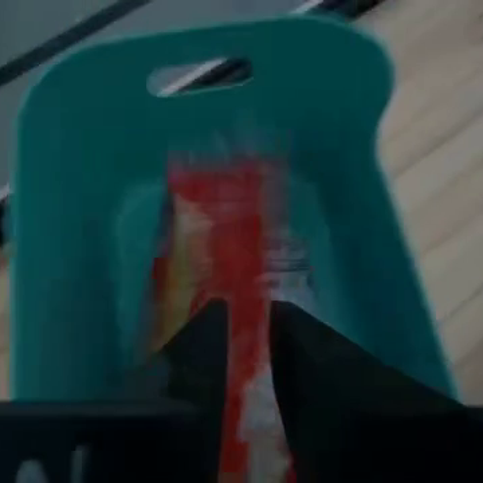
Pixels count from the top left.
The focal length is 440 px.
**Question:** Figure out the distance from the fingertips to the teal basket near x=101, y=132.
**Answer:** Around 0.170 m to the teal basket near x=101, y=132.

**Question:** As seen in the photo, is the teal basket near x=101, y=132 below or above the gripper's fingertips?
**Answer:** In the photo, the teal basket near x=101, y=132 is above the gripper's fingertips.

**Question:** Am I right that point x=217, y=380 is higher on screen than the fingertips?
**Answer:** No.

